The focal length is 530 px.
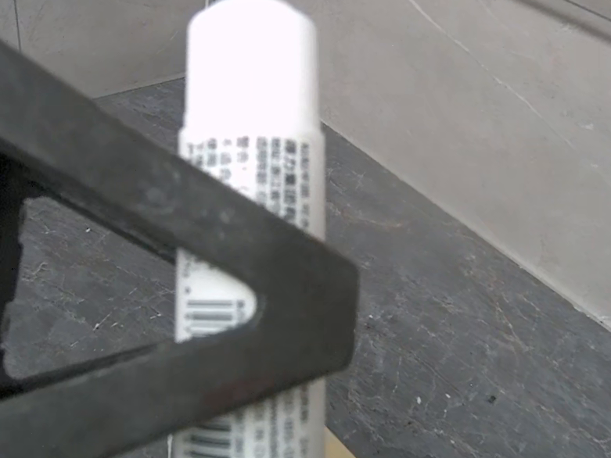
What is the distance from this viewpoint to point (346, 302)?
0.250 feet

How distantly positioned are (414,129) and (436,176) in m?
0.058

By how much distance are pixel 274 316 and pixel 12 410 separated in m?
0.033

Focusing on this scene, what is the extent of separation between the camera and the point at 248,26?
0.085 metres

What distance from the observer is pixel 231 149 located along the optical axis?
0.082 metres

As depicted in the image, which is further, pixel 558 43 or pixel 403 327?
pixel 558 43

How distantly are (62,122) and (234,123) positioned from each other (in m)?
0.027

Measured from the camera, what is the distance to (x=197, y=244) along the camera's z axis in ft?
0.227

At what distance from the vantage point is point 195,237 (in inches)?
2.72

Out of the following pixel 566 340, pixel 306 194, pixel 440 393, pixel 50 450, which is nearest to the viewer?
pixel 50 450

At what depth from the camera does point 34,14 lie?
0.589 metres

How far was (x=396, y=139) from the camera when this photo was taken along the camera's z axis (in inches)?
25.71

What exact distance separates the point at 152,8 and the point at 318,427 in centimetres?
71.4

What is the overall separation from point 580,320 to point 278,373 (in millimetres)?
528

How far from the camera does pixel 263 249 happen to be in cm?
7.2

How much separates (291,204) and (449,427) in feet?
1.189

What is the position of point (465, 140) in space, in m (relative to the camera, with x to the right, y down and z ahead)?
(0.177, -0.092, 0.594)

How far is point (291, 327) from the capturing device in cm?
7.3

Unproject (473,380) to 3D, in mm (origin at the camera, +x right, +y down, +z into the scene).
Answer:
(137, 117, 435)

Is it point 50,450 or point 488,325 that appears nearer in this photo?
point 50,450

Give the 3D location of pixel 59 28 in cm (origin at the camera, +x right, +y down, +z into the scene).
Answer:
(-29.2, -22.2, 61.8)

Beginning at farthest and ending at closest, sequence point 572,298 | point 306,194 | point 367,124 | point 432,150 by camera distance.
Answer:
1. point 367,124
2. point 432,150
3. point 572,298
4. point 306,194

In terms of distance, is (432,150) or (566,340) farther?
(432,150)
